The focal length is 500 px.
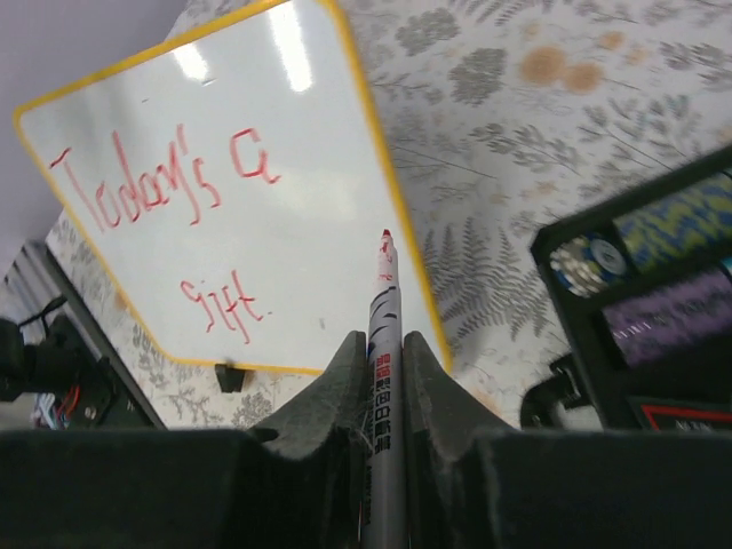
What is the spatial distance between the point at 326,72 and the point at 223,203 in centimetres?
14.2

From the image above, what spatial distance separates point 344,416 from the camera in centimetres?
8.4

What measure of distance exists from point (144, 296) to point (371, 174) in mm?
312

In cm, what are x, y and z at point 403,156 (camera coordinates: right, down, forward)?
(3.7, -11.7, 48.8)

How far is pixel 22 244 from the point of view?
0.85 metres

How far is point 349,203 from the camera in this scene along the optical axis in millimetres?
322

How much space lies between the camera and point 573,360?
31.1 cm

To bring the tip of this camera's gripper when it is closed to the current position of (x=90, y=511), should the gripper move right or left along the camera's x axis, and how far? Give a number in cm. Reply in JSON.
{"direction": "left", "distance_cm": 2.3}

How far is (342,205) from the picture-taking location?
12.83 inches

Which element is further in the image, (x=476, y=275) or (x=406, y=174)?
(x=406, y=174)

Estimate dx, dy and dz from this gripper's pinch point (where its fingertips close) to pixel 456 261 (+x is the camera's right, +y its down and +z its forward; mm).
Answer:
(73, -31, 279)

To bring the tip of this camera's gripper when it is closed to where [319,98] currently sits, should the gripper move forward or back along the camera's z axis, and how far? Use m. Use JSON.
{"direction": "forward", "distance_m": 0.142}

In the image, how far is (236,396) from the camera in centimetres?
52.1

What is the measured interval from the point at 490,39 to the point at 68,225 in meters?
0.69

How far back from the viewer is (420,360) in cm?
11.2

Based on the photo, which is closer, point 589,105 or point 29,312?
point 589,105

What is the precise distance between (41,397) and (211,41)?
62.8 cm

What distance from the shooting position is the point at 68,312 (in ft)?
2.37

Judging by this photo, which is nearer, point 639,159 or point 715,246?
point 715,246

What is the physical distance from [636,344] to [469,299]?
0.496 feet

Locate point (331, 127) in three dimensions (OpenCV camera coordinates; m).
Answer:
(-0.020, -0.088, 0.297)

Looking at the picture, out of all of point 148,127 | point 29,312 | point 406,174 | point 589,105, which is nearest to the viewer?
point 148,127

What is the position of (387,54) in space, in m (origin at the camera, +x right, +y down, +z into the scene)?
(0.023, -0.237, 0.533)

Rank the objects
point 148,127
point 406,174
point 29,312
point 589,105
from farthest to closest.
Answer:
1. point 29,312
2. point 406,174
3. point 589,105
4. point 148,127

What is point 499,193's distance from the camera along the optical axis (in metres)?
0.42

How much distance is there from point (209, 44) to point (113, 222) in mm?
221

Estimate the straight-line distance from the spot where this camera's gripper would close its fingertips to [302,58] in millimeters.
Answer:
199
